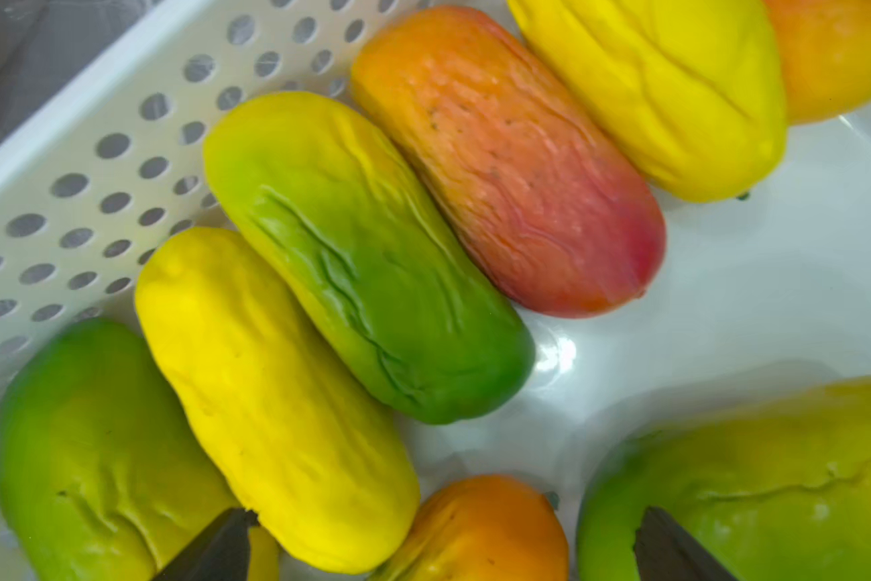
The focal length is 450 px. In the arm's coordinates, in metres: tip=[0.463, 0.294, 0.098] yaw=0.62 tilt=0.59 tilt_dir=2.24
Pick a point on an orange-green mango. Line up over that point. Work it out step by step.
Orange-green mango: pixel (462, 571)
Where the gripper would land: (453, 446)
Gap right in the image ≈ 0.003 m
Gap up in the image ≈ -0.023 m
Image right, in the arm's axes = (cos(yaw), sin(yaw)) = (cos(0.62), sin(0.62)) = (0.814, 0.581)
Image up, in the arm's axes = (-sin(yaw), cos(yaw)) = (-0.581, 0.814)
Move = gap right × image right + gap up × image up = 0.003 × (0.814, 0.581) + (-0.023) × (-0.581, 0.814) = (0.016, -0.017) m
Goal = tip + move = (0.463, 0.294) + (0.016, -0.017) = (0.479, 0.277) m
Distance to move = √(0.016² + (-0.017)²) = 0.023 m
Already lined up (within 0.02 m)? 0.023 ≥ 0.02, so no
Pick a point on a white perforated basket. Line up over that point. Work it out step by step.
White perforated basket: pixel (23, 245)
Where the gripper would land: (453, 446)
Gap right in the image ≈ -0.116 m
Gap up in the image ≈ 0.059 m
Image right, in the arm's axes = (cos(yaw), sin(yaw)) = (cos(0.62), sin(0.62)) = (0.814, 0.581)
Image up, in the arm's axes = (-sin(yaw), cos(yaw)) = (-0.581, 0.814)
Move = gap right × image right + gap up × image up = -0.116 × (0.814, 0.581) + 0.059 × (-0.581, 0.814) = (-0.129, -0.019) m
Goal = tip + move = (0.463, 0.294) + (-0.129, -0.019) = (0.334, 0.275) m
Distance to move = √((-0.129)² + (-0.019)²) = 0.130 m
Already lined up (within 0.02 m)? 0.130 ≥ 0.02, so no
